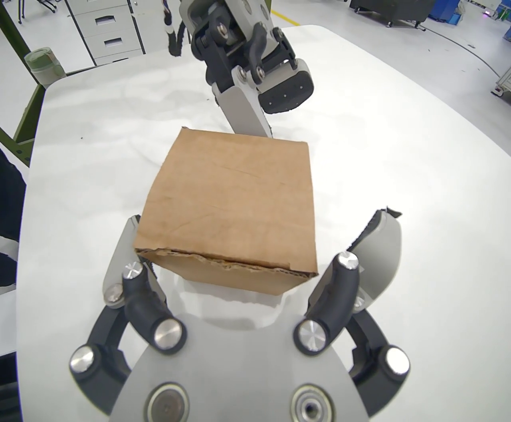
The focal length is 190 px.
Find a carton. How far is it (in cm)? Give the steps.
Pixel: (235, 193)
Opposite edges: (146, 200), (314, 222)
Size in pixels = sqrt((314 - 146)^2 + (222 - 200)^2) = 169 px
Physical size: about 7.9 cm
Depth = focal length * physical size / size in pixels = 190 * 7.9 / 169 = 8.9 cm
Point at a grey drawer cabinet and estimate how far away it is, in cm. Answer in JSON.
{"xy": [108, 28], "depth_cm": 120.4}
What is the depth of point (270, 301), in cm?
14.9
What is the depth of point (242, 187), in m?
0.095
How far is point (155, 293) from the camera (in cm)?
7.6
